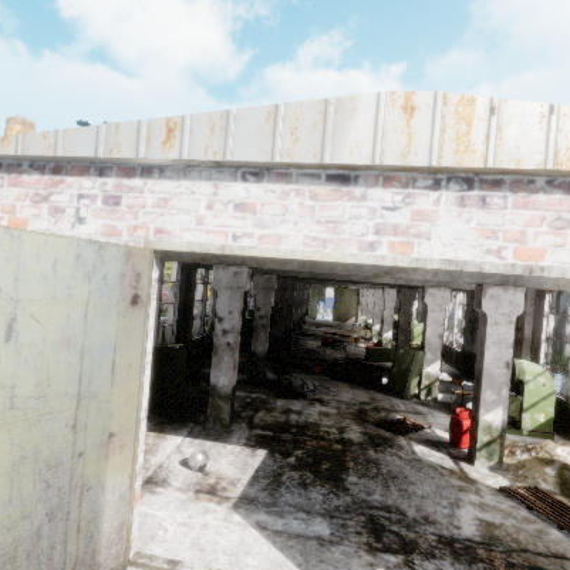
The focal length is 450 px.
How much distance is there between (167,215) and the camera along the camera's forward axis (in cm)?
537

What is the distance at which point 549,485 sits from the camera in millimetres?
9538

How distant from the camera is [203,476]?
8.11 meters

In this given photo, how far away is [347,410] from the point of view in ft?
45.7

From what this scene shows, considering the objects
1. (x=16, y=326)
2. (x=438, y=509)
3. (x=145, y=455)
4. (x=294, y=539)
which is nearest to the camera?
(x=16, y=326)

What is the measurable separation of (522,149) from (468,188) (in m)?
0.58

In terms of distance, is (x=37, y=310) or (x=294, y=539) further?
(x=294, y=539)

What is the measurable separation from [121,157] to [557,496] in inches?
386

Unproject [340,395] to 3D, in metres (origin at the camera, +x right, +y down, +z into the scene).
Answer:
(1.79, 3.75, 15.71)

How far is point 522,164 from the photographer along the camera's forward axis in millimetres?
4795

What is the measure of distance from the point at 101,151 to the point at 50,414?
3.02m

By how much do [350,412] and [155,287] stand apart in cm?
950

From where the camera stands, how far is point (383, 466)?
9.67 meters

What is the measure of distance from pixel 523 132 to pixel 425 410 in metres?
11.7

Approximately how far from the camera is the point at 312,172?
17.1 ft

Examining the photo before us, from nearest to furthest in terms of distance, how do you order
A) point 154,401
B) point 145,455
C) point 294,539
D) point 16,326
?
point 16,326
point 294,539
point 145,455
point 154,401

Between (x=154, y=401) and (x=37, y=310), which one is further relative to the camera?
(x=154, y=401)

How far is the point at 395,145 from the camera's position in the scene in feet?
16.1

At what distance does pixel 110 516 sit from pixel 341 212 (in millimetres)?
4344

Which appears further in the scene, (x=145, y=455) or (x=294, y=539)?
(x=145, y=455)

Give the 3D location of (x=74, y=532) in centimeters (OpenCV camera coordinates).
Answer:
(-222, 260, 456)

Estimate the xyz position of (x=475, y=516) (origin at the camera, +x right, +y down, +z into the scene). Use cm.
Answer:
(310, 384, 795)

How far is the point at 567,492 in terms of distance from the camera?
940cm
